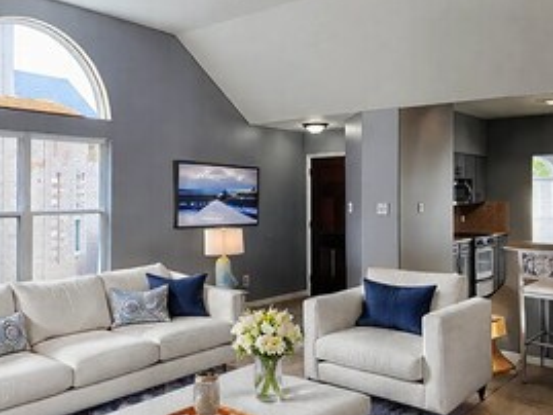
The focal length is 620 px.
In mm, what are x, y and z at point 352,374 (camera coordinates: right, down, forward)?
(427, 991, 3814)

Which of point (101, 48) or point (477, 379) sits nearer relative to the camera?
point (477, 379)

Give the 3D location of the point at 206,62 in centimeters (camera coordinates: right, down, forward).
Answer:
(-70, -142, 594)

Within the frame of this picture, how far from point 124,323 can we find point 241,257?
2555 mm

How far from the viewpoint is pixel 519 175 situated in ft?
24.7

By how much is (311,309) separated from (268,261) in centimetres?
295

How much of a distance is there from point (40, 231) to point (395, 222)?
9.79 ft

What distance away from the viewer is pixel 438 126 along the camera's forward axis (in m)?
6.02

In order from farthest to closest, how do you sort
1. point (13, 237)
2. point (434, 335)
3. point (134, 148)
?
point (134, 148), point (13, 237), point (434, 335)

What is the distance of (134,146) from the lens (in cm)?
533

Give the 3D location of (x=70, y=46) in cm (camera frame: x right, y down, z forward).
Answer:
(-169, -132, 483)

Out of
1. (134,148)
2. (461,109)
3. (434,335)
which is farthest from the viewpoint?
(461,109)

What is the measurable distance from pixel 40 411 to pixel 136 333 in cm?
86

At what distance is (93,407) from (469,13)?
11.6 ft

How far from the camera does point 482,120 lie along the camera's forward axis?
7531 mm

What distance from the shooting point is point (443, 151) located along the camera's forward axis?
607 cm

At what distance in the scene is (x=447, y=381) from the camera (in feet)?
11.4

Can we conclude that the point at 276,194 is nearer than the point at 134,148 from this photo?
No

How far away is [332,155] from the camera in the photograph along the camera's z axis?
24.5ft

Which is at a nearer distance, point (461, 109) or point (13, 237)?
point (13, 237)

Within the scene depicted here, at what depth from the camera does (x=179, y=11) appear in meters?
4.99

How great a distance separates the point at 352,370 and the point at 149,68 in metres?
3.19

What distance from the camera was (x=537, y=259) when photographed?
452cm
